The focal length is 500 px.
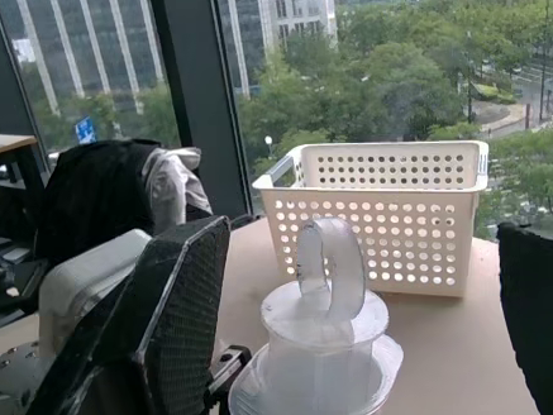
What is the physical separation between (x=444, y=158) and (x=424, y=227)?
0.155m

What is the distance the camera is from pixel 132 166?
1.224 meters

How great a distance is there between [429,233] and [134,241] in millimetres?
379

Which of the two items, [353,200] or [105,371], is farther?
[353,200]

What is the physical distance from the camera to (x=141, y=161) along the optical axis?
4.021ft

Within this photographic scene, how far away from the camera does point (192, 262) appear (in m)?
0.081

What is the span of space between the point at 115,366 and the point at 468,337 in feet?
1.497

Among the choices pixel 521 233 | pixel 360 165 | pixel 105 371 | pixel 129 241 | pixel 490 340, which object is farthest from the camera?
pixel 360 165

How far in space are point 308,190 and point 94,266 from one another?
0.383 m

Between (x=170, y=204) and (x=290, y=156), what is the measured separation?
540mm

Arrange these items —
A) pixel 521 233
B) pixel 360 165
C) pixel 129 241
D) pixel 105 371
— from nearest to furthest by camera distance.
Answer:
pixel 105 371, pixel 521 233, pixel 129 241, pixel 360 165

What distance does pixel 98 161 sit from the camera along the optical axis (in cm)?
127.2

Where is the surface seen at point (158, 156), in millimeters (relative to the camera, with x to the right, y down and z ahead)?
(-277, -121, 1215)

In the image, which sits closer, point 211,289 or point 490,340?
point 211,289

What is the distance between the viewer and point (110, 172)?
123.8 centimetres

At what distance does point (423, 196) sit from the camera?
51.2cm

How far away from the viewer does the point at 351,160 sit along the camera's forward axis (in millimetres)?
692

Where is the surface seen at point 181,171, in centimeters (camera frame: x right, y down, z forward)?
(-22.0, -8.4, 119.5)

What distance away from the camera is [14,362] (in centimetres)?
25.4

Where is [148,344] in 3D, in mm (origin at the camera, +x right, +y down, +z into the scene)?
(-16, 17, 63)

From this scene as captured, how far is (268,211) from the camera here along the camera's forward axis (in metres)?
0.591

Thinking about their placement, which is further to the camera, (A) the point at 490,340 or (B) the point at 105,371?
(A) the point at 490,340
